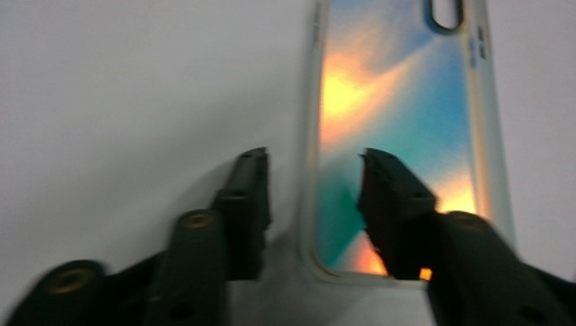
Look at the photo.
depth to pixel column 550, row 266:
4.3 in.
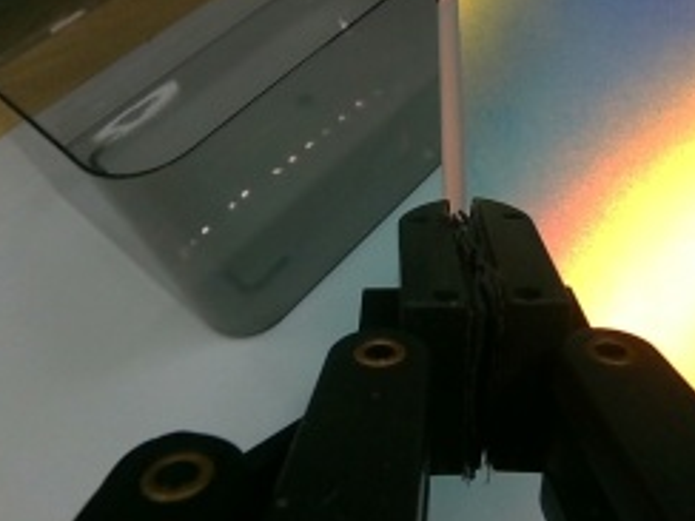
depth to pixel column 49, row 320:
10.6 in.
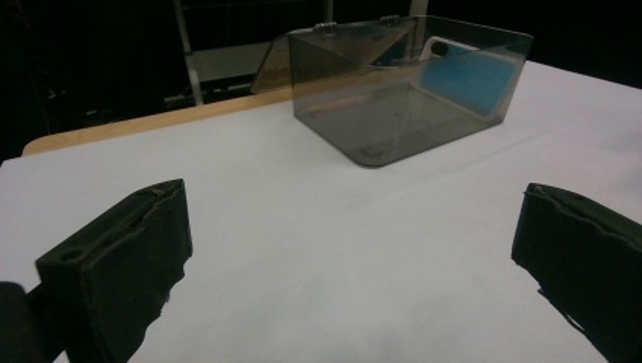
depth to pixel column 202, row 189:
11.7 in.
